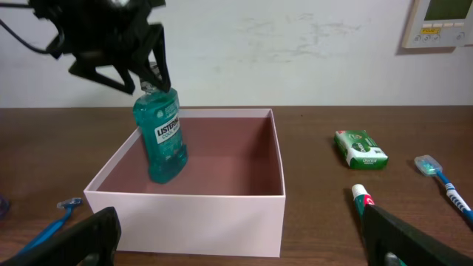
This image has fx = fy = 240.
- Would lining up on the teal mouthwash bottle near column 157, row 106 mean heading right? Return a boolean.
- False
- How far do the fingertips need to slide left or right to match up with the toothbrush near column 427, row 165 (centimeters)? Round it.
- 30 cm to the right
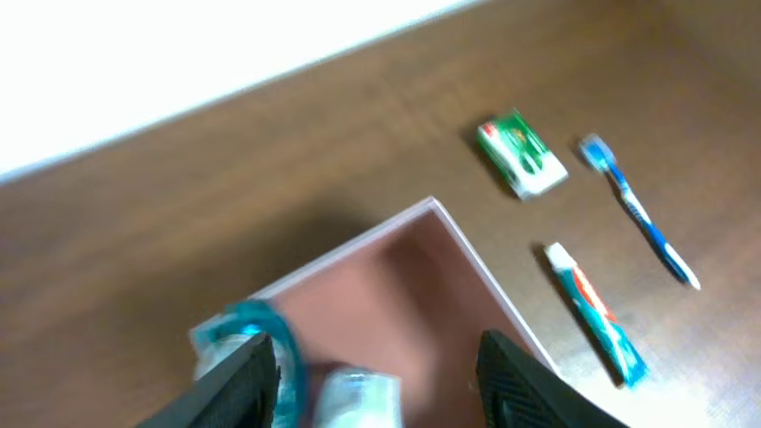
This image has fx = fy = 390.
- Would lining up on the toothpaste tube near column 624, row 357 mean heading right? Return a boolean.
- True
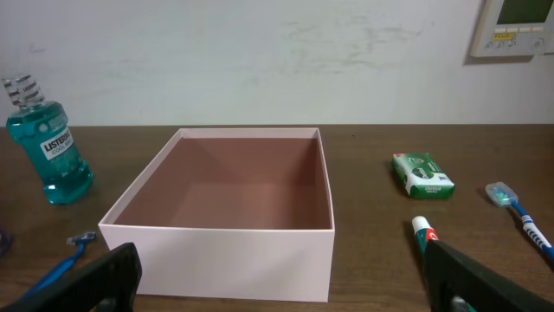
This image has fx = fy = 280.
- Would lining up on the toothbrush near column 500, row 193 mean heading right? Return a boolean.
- True
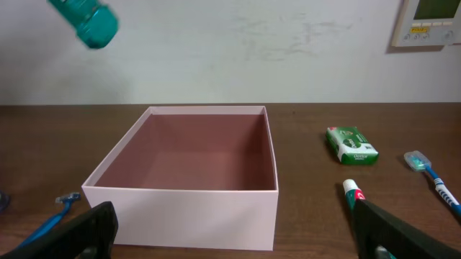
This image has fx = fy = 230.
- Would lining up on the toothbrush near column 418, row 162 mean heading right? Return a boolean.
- True
